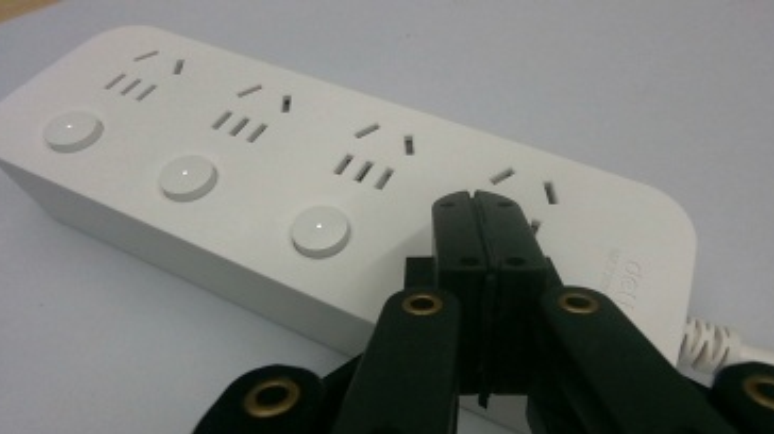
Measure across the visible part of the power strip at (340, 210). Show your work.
Real span ≈ 7.5 cm
Edges: (302, 332), (376, 99)
Apparent span = √((376 − 302)² + (332 − 99)²) = 244 px
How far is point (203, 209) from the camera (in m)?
0.122
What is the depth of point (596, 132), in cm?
18.4
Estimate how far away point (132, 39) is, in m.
0.160
